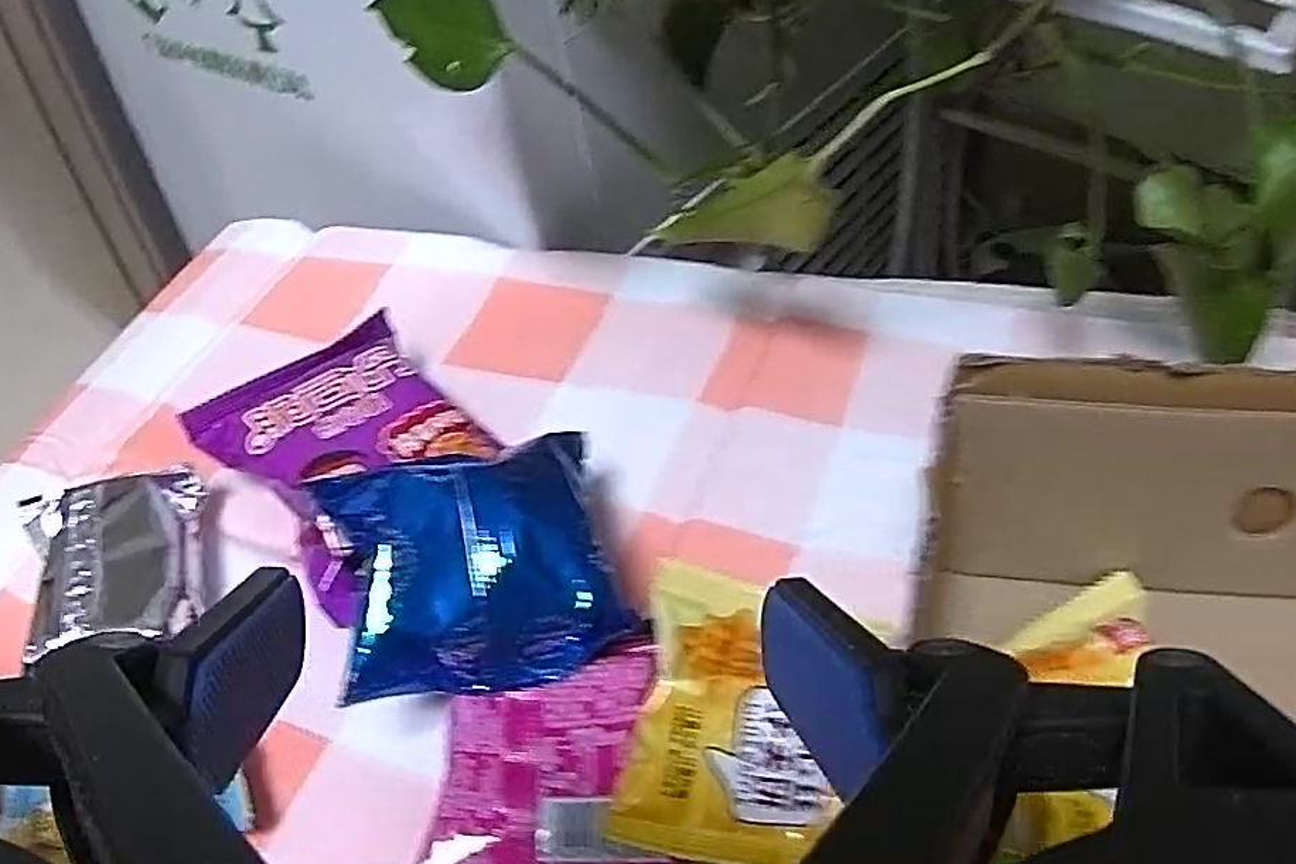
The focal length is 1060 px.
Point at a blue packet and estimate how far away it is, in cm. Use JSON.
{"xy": [487, 571], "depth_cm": 27.6}
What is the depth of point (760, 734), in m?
0.25
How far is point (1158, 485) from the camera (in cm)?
23.7
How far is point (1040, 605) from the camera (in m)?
0.27
